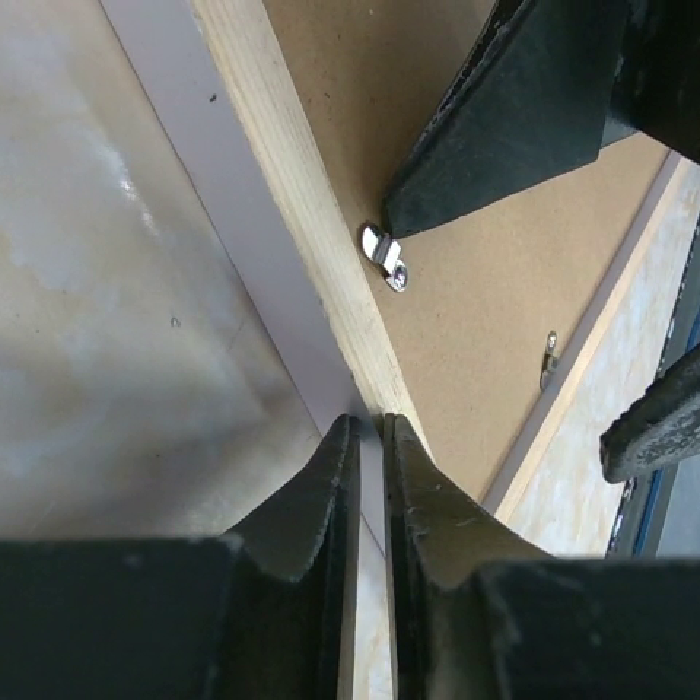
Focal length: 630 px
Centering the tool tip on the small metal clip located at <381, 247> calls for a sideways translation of 0.2cm to the right.
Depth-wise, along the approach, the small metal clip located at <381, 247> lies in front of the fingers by 3.6cm.
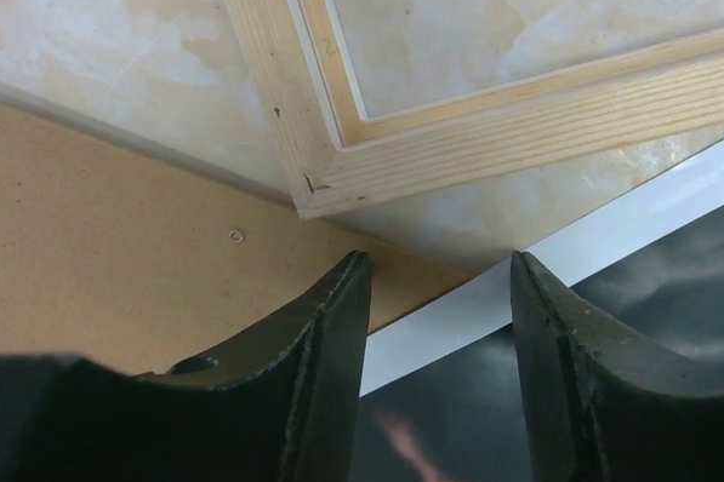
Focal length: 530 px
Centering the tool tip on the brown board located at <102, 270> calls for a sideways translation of 10.9cm to the left.
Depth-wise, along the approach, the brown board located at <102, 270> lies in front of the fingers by 0.8cm.
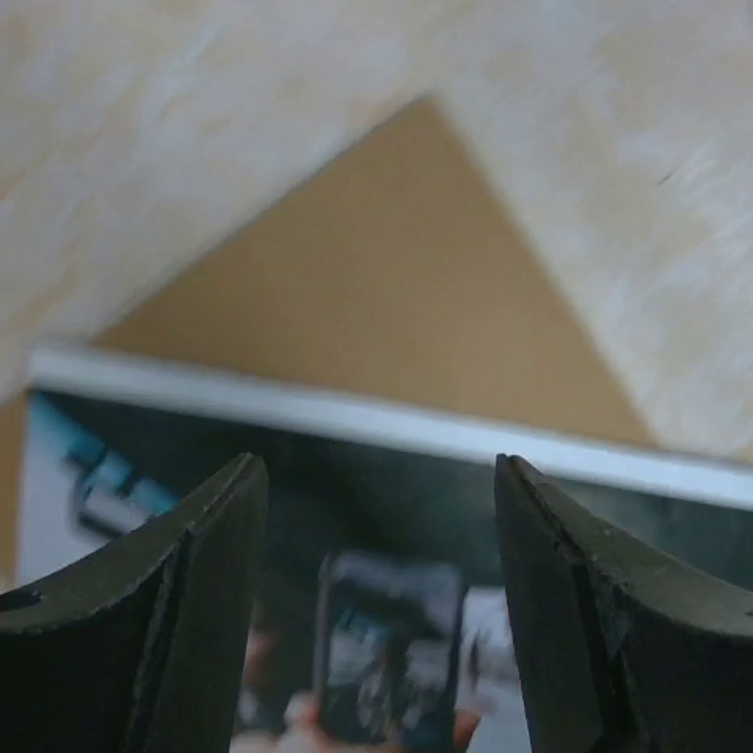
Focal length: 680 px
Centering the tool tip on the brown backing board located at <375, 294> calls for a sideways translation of 0.2cm to the left.
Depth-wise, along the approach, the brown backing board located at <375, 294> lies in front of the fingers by 14.5cm.
